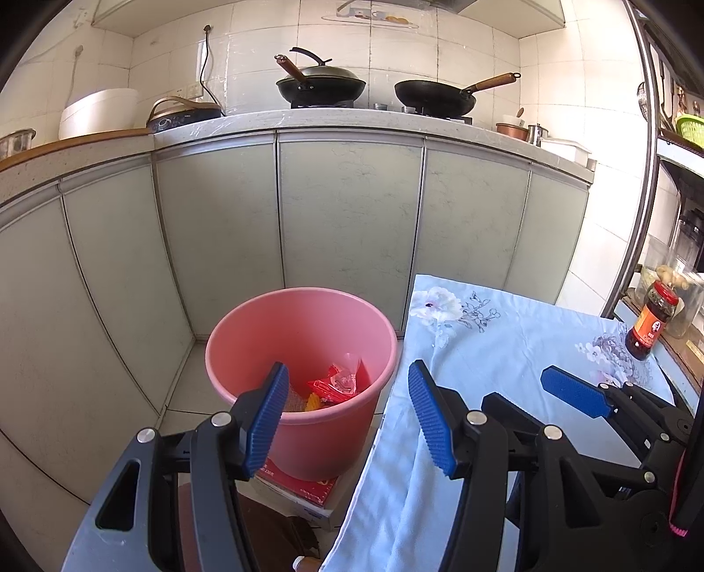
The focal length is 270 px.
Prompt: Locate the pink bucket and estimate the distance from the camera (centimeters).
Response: x=247, y=343, 37 cm

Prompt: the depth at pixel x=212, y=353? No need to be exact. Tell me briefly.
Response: That's 27 cm.

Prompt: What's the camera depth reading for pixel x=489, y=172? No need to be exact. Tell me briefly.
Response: 68 cm or so.

